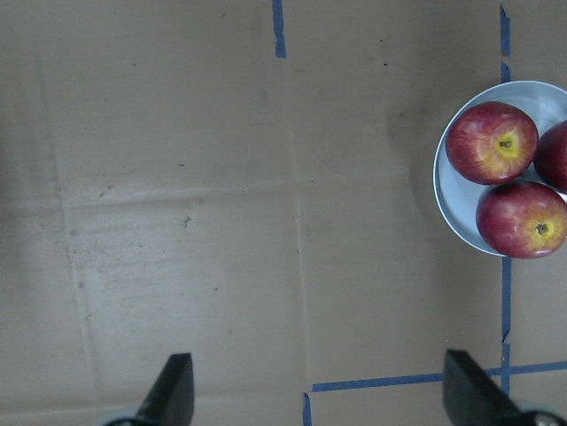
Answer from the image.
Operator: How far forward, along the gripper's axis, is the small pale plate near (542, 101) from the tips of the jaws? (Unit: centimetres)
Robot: 28.5
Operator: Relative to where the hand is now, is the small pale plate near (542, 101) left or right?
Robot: right
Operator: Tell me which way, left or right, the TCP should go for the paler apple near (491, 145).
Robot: right
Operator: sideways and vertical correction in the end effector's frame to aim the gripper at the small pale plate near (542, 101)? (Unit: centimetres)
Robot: right by 25.3, then up by 14.6
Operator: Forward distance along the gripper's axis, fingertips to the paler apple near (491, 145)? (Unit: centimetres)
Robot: 22.2
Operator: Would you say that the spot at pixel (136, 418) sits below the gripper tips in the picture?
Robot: yes
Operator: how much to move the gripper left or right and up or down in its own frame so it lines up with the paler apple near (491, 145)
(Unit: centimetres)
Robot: right by 17.1, then up by 9.7
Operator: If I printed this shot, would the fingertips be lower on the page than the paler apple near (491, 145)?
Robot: yes
